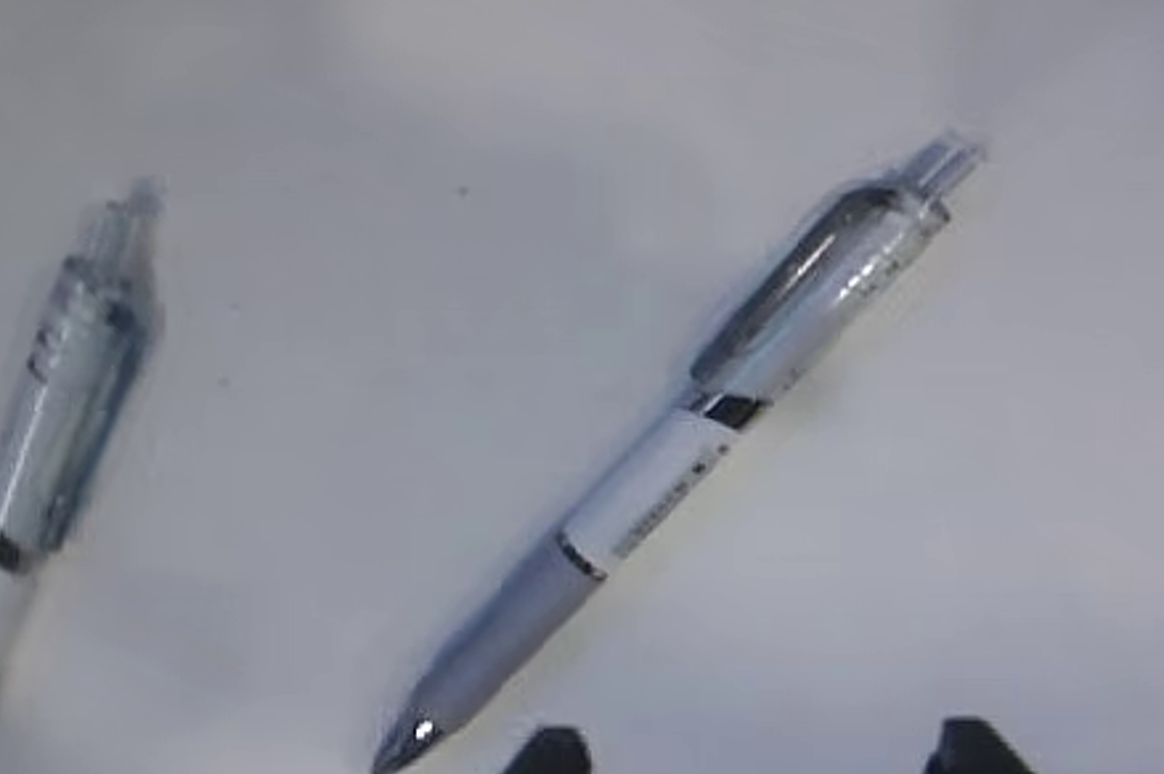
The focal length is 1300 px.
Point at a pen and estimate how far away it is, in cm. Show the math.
Position in the image: (881, 221)
Edge pixels: (379, 745), (961, 138)
Size in the image = √((961 - 379)² + (745 - 138)²) = 841 px
True size ≈ 14.7 cm
Depth = focal length × true size / size in the image = 1300 × 14.7 / 841 = 22.7 cm
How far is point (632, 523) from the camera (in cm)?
21.8
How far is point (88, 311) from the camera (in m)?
0.214
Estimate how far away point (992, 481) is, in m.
0.227
